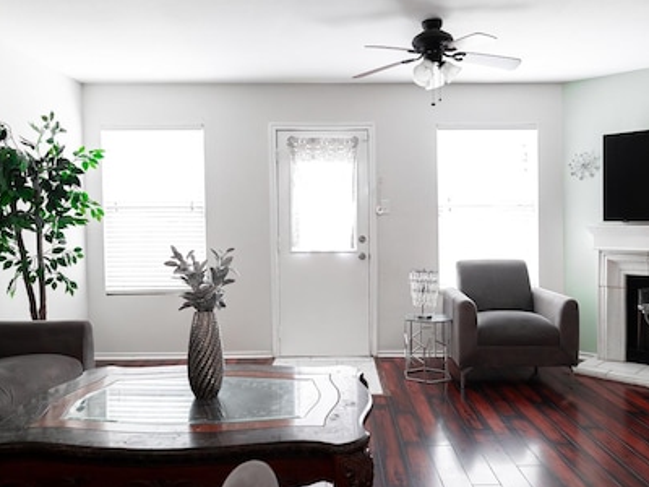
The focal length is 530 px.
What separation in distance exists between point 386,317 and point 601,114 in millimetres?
2713

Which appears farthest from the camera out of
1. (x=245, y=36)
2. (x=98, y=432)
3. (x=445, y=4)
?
(x=245, y=36)

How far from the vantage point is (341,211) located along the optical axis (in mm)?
5013

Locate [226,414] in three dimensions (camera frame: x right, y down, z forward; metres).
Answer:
(-0.38, 0.66, 2.07)

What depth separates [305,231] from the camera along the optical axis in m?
5.02

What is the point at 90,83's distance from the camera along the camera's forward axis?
504cm

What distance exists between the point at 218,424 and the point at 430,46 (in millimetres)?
2535

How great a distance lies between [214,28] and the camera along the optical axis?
363 centimetres

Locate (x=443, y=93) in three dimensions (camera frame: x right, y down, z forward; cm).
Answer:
(115, -144, 502)

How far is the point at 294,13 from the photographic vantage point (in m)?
3.37

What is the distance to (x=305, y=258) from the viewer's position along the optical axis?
502cm

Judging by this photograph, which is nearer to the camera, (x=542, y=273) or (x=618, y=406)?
(x=618, y=406)

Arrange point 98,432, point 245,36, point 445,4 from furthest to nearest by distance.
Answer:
point 245,36 → point 445,4 → point 98,432

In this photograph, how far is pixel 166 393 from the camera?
238 centimetres

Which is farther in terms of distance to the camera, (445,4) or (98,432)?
(445,4)

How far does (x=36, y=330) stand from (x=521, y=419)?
120 inches

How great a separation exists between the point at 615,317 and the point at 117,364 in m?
4.48

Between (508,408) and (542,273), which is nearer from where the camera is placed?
(508,408)

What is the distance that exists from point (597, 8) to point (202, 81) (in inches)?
132

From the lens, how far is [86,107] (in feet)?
16.6

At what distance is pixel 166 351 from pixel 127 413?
9.94 feet

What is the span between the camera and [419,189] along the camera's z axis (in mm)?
4983

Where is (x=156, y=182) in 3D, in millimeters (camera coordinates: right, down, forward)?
(-1579, -576, 5062)
